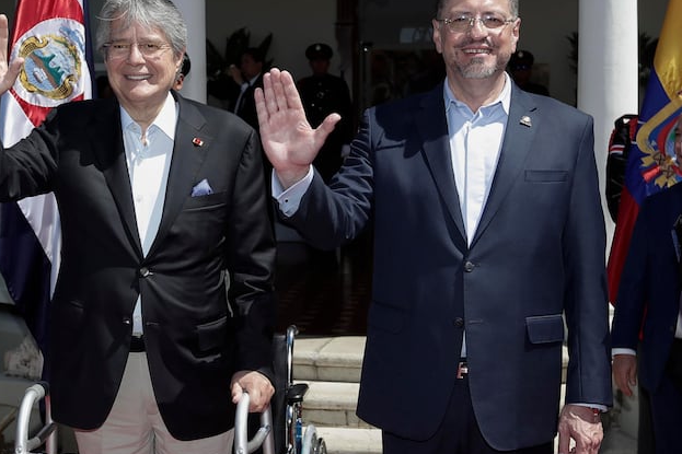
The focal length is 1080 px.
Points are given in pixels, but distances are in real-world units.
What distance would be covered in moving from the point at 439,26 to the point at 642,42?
338 inches

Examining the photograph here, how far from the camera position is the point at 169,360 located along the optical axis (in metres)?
3.15

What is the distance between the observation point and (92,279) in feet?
10.2

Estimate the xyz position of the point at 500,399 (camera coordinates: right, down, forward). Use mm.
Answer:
(447, 484, 3035)

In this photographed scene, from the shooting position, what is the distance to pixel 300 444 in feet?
13.6

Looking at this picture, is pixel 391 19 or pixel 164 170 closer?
pixel 164 170

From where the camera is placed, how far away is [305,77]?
11.6 meters

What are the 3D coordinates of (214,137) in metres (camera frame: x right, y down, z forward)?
(-0.38, -0.27, 3.23)

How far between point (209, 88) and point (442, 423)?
8982 mm

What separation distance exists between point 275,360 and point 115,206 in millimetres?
826

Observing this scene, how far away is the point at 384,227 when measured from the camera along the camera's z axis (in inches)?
122

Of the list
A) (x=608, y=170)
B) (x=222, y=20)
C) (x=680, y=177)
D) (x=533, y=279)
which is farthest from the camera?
(x=222, y=20)

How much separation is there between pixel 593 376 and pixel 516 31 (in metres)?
1.01

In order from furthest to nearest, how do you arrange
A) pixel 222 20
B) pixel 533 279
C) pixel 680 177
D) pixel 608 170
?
1. pixel 222 20
2. pixel 608 170
3. pixel 680 177
4. pixel 533 279

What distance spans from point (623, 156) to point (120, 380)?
334cm

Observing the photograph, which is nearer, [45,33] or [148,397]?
[148,397]

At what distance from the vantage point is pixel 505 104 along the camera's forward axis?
317 centimetres

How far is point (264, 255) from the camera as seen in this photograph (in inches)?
127

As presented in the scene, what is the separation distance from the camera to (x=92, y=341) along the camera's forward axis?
10.3 feet

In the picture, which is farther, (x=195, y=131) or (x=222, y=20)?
(x=222, y=20)

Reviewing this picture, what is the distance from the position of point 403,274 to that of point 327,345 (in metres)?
3.73

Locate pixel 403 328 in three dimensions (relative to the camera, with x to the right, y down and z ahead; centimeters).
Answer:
(18, 29, 308)

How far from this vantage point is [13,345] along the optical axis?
7.73 meters
